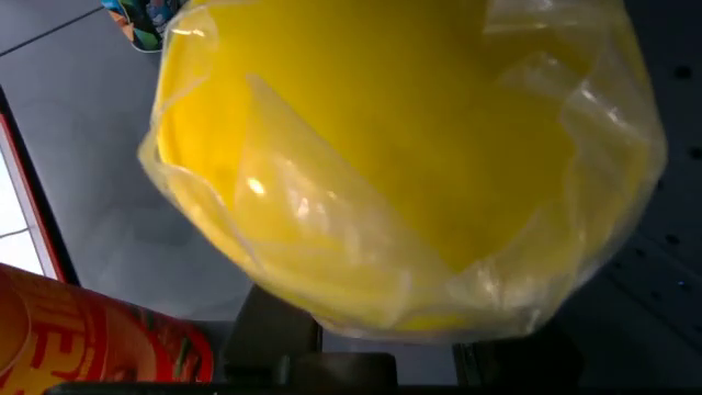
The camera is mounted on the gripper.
Prompt: In terms of distance from the camera, by what margin does the point at [46, 138] exceed the point at [677, 328]?
Response: 116 mm.

Prompt: Along the viewing direction, how far away is the point at [74, 247]?
Response: 272 mm.

Prompt: For this image, determine the depth of the point at [140, 229].
Response: 275 mm.

